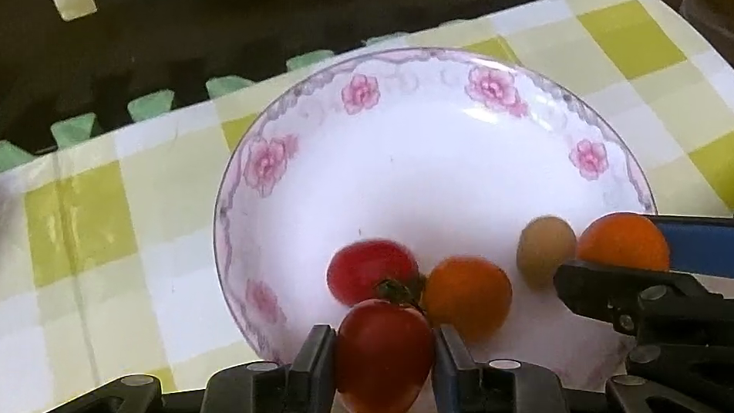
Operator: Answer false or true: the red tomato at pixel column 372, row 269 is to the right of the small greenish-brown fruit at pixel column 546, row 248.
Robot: False
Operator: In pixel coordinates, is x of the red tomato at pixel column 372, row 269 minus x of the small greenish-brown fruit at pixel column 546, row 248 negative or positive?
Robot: Negative
